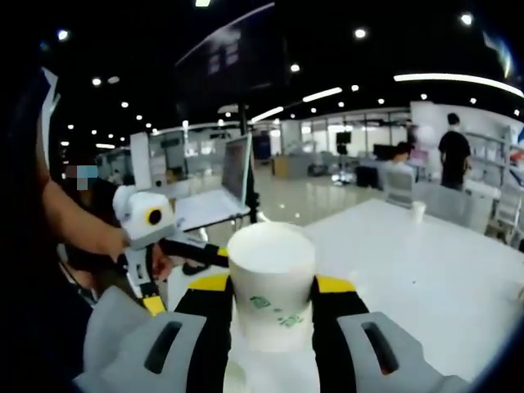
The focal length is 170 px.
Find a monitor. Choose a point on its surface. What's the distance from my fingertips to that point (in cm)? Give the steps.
Where the fingertips would meet: pixel (284, 270), depth ≈ 12.8 cm
Monitor: pixel (237, 155), depth ≈ 60.1 cm
Ahead = object depth - fingertip depth = 60.1 - 12.8 = 47.3 cm
Right of the fingertips ≈ -12.7 cm
Down from the fingertips ≈ -21.2 cm
Total distance = √(ahead² + right² + down²) = √(47.3² + (-12.7)² + (-21.2)²) = 53.4 cm
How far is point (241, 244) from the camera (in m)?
0.097
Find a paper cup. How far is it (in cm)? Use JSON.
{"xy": [272, 254], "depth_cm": 9.0}
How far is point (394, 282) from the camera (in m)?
0.350
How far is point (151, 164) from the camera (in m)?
5.156
